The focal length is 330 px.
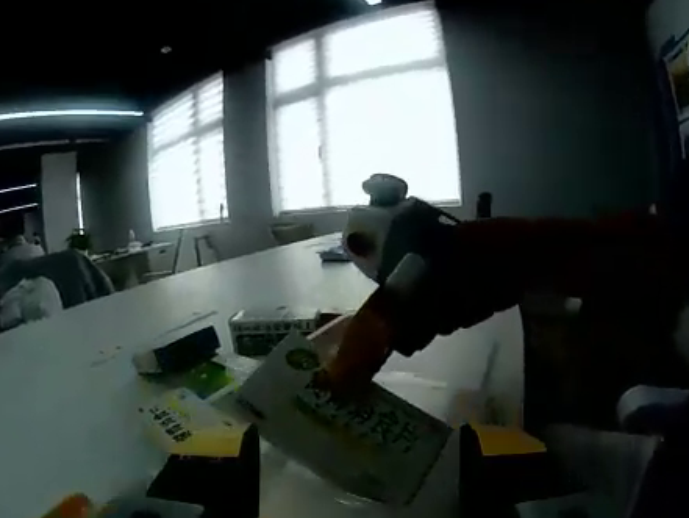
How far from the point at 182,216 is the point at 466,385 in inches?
165.10

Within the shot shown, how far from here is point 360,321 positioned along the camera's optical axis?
0.19 meters

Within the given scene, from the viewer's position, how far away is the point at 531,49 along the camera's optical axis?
1.74 m

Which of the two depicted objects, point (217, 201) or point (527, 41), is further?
point (217, 201)

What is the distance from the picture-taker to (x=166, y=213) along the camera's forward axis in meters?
3.99

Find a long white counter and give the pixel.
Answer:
[42, 410]

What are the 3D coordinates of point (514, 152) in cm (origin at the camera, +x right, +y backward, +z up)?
(116.4, -198.3, 75.2)

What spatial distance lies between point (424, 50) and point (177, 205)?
3.36 meters

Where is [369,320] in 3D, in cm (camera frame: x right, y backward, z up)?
(1.4, -18.7, -3.5)

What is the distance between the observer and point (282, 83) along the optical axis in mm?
2907

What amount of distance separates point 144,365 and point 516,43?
2692mm

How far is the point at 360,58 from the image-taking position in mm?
2479

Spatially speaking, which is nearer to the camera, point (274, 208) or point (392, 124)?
point (392, 124)

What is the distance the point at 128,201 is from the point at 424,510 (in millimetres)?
5456

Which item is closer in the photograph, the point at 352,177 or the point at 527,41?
the point at 527,41

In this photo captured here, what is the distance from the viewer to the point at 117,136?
4331 mm

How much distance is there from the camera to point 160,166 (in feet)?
13.00

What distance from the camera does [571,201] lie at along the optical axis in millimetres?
1833
